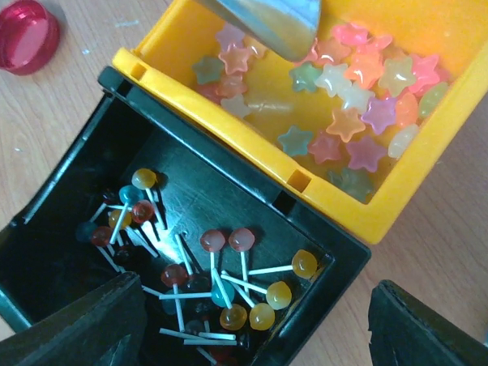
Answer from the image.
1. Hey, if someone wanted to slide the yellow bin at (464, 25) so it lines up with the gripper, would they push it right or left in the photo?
left
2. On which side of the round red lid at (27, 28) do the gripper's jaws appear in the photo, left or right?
right
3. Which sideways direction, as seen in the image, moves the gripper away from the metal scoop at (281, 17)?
left
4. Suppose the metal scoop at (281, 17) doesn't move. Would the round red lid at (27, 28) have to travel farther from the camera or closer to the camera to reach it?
closer
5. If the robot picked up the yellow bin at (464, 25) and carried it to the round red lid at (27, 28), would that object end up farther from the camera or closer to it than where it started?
farther
